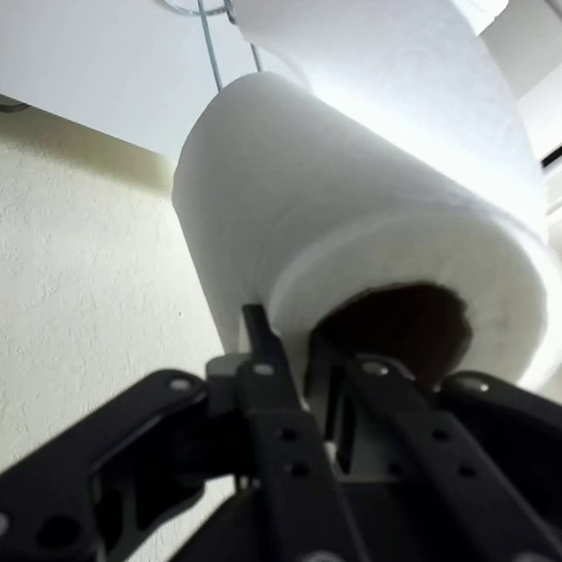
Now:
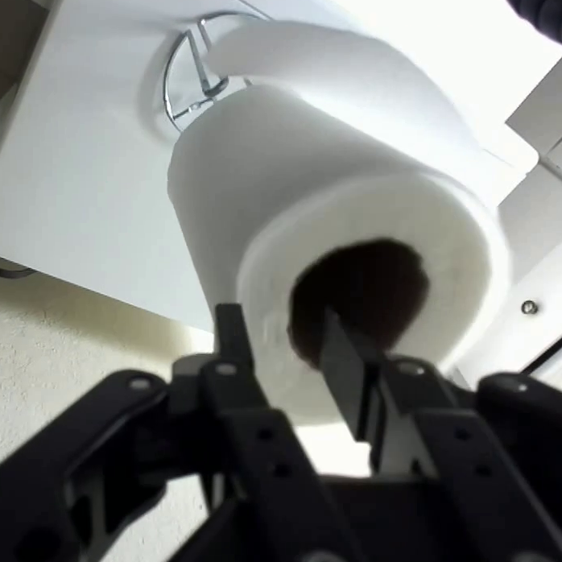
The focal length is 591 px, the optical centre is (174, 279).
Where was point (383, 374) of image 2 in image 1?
on the gripper
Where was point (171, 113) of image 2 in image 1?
out of view
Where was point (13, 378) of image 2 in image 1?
[15, 204]
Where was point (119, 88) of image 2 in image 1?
out of view
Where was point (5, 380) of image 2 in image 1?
[8, 206]
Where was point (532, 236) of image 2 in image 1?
[517, 72]
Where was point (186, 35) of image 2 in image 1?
out of view
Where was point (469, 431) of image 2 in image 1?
on the gripper
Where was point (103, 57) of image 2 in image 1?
out of view
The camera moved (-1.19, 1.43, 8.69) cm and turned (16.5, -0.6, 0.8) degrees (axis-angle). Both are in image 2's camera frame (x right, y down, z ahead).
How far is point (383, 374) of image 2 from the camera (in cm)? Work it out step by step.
Same point in image 1: it moves with the camera, so can't triangulate
Depth ≈ 12.7 cm
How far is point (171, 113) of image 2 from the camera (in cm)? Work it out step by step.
Same point in image 1: out of view, so can't triangulate
Depth ≈ 56.1 cm
